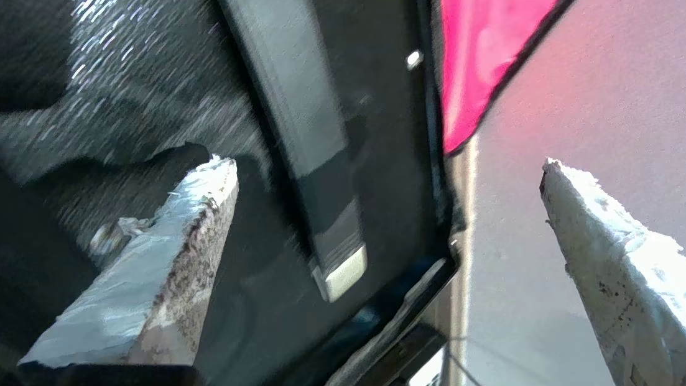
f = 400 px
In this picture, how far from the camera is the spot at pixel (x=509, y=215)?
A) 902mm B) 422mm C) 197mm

B

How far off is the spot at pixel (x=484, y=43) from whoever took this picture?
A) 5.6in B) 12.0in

B

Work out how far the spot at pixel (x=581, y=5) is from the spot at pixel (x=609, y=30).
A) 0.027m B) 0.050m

A

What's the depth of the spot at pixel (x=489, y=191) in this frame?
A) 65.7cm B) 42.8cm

B

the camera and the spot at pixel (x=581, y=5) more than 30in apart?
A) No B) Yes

A

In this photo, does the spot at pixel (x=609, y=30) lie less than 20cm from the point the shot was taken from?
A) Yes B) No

B

